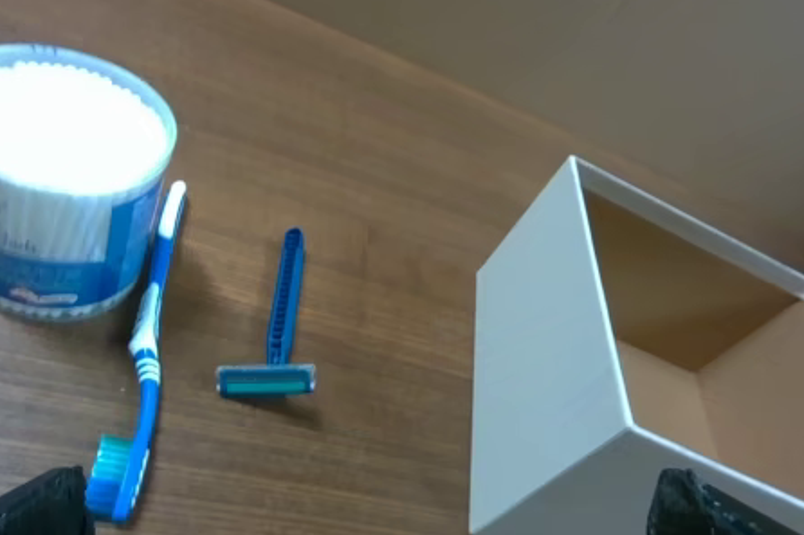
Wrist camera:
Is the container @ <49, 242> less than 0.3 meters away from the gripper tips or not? yes
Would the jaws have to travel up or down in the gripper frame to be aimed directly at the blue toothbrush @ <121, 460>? Move down.
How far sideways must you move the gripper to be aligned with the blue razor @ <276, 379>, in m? 0.042 meters left, roughly.
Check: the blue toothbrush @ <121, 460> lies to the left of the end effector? yes
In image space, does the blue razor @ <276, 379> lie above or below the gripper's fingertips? The blue razor @ <276, 379> appears above the gripper's fingertips in the image.
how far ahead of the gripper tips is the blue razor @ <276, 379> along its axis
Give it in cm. About 14.3 centimeters along the axis.
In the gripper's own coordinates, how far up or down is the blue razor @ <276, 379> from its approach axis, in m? You'd move 0.075 meters down.
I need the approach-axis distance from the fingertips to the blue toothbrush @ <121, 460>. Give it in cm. Close to 9.6 centimeters.
